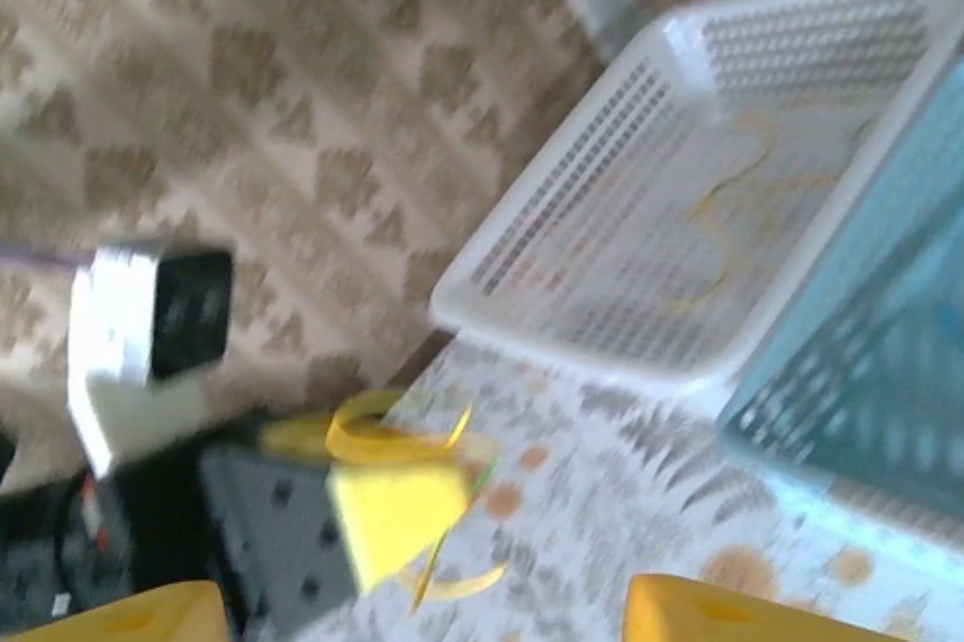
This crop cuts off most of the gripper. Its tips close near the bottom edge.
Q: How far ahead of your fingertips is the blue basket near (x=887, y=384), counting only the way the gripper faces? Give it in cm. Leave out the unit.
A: 29.7
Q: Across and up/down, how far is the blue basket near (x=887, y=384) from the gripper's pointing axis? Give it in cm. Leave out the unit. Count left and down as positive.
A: -26.5, 13.6
